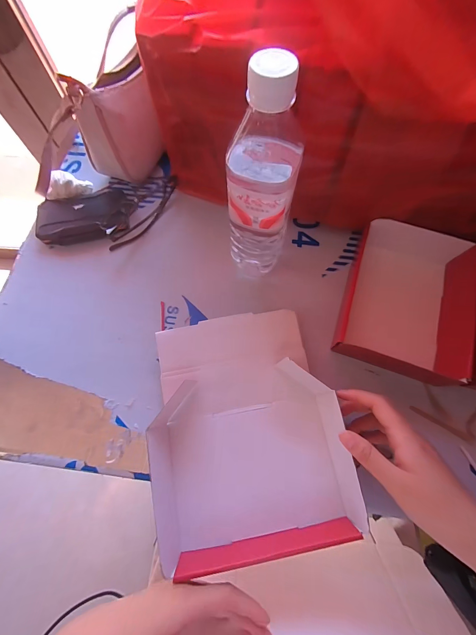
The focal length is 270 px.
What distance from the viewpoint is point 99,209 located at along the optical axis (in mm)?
403

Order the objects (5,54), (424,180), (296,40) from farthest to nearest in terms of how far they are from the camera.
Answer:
(5,54)
(424,180)
(296,40)

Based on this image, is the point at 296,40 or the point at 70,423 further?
the point at 70,423

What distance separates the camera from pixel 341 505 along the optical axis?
0.278 meters

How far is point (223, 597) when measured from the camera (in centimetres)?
22.9

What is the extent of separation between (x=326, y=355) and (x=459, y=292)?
0.176 metres

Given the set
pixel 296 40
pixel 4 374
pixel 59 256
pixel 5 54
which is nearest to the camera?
pixel 296 40

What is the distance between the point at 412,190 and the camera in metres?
0.302

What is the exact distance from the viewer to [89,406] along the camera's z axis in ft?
1.029

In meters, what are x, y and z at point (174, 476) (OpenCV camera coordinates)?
(-0.066, 0.165, 0.285)

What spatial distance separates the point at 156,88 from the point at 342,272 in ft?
1.002

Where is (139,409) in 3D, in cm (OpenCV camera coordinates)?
(-11.3, 10.6, 31.5)

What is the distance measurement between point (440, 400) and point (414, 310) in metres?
0.134

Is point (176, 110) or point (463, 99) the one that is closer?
point (463, 99)

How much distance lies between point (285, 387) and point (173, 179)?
1.109 feet

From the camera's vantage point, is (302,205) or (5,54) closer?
(302,205)

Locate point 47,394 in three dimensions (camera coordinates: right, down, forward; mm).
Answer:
(-221, 90, 319)

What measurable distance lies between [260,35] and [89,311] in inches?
13.61

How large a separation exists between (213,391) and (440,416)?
26.0 centimetres

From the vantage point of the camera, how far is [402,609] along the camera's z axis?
276mm

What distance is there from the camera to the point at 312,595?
288mm

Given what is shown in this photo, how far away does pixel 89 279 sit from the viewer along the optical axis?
37.2cm

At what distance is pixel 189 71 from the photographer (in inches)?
10.73
